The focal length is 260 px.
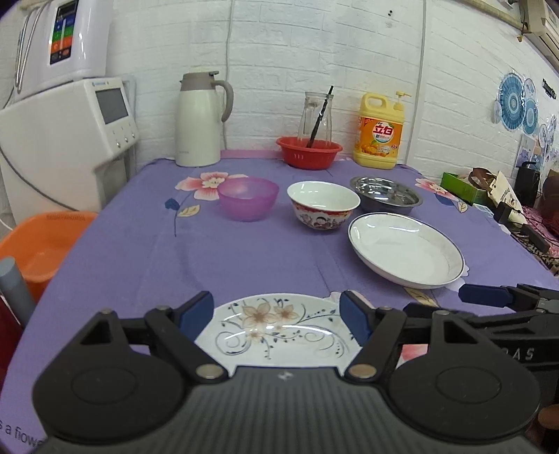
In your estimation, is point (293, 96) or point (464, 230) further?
point (293, 96)

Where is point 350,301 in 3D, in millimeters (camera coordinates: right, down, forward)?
(32, 36, 130)

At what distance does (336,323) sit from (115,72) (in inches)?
34.94

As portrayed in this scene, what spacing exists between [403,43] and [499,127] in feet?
2.30

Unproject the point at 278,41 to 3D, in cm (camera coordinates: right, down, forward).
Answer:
(-2.8, -57.9, 63.3)

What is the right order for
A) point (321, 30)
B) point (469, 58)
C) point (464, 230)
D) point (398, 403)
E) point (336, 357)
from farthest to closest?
point (469, 58), point (321, 30), point (464, 230), point (336, 357), point (398, 403)

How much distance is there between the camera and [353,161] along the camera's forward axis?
811 millimetres

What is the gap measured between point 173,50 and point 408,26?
2.634 feet

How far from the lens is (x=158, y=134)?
70.7 centimetres

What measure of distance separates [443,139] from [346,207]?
80.1 centimetres

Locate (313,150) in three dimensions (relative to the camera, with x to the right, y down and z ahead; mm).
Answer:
(64, -206, 634)

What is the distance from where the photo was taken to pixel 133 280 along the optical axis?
265mm

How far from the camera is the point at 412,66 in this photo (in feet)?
2.37

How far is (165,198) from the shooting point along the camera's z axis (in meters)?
0.46

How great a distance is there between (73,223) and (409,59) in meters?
1.19

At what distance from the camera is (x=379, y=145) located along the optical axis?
2.438ft

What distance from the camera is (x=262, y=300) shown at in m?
0.23

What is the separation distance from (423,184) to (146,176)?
762 millimetres

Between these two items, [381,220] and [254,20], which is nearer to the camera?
[381,220]

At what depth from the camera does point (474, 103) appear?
2.689 feet

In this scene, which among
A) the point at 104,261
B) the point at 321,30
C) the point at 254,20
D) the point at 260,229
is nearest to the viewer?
the point at 104,261

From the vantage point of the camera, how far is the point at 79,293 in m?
0.23
